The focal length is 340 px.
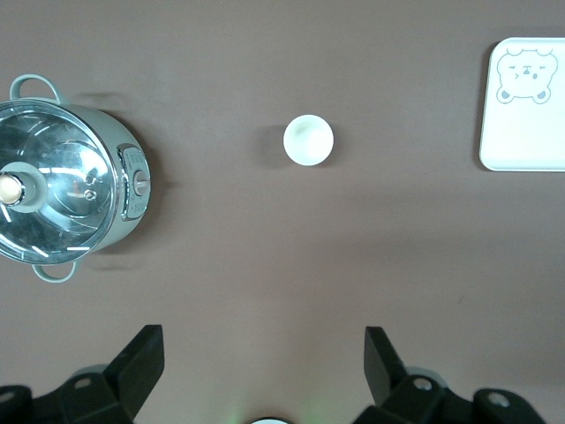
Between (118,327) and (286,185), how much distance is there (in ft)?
1.446

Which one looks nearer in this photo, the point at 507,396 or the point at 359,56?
the point at 507,396

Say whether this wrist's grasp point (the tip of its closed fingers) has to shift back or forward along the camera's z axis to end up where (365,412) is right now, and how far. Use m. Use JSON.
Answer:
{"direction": "back", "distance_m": 0.079}

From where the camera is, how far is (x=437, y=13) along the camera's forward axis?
1.874 ft

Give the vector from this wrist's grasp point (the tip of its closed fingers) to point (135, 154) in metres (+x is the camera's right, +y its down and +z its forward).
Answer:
(-0.231, -0.161, 0.384)

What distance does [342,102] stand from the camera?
23.59 inches

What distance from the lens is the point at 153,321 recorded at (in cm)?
68.0

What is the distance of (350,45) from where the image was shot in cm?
58.2

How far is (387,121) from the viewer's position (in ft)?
1.981

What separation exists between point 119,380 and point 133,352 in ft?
0.038

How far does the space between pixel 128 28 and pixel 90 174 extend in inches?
10.21

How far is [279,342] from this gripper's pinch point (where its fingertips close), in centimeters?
55.3

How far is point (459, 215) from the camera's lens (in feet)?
2.076

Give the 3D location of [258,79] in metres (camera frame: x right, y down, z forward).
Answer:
(-0.047, -0.238, 0.594)

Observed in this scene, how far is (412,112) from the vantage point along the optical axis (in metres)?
0.601

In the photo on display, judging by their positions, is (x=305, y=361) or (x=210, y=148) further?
(x=305, y=361)

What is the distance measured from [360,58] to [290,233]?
33.2 centimetres

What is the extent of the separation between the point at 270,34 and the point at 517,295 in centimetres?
67.0

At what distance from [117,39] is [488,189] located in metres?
0.711

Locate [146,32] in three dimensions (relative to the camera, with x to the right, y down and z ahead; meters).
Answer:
(-0.237, -0.315, 0.582)

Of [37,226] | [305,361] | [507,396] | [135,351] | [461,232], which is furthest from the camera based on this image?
[305,361]

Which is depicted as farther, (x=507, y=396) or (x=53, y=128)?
(x=53, y=128)

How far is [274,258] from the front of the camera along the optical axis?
0.652m

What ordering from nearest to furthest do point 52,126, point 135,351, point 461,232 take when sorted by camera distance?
point 135,351
point 52,126
point 461,232

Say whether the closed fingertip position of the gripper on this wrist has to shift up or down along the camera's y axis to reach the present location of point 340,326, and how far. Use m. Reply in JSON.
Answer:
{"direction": "down", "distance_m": 0.156}

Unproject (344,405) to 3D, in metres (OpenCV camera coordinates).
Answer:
(0.124, 0.396, 0.708)

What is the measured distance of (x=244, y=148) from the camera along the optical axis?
0.616 m
